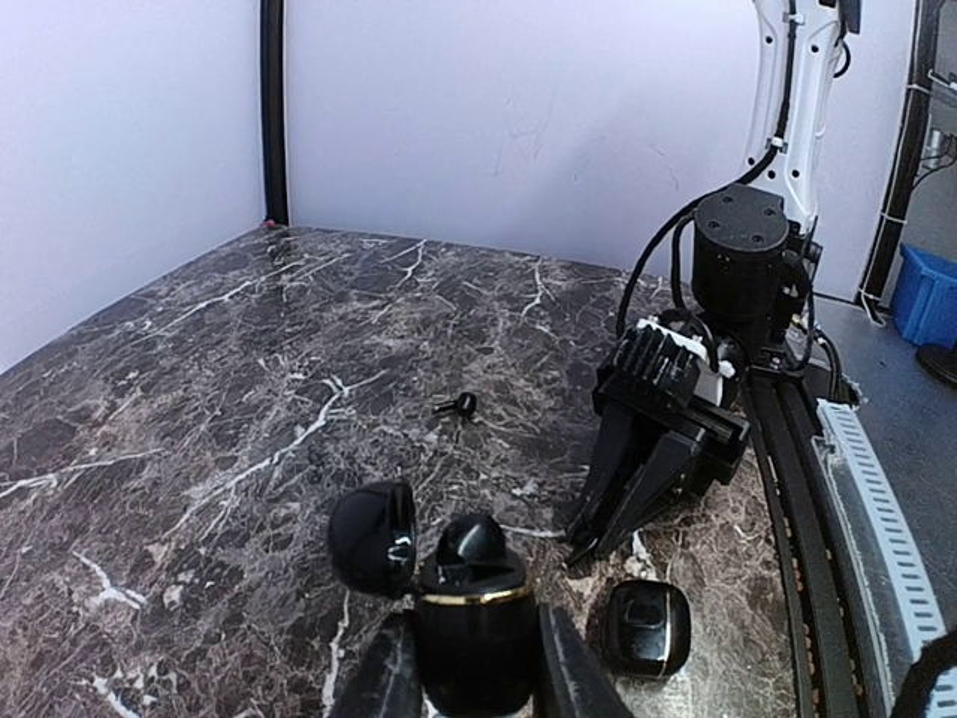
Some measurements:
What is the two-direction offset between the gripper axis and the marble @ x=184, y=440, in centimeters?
Left 21.1 cm and down 10.3 cm
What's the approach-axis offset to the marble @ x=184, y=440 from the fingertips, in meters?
Around 0.220 m
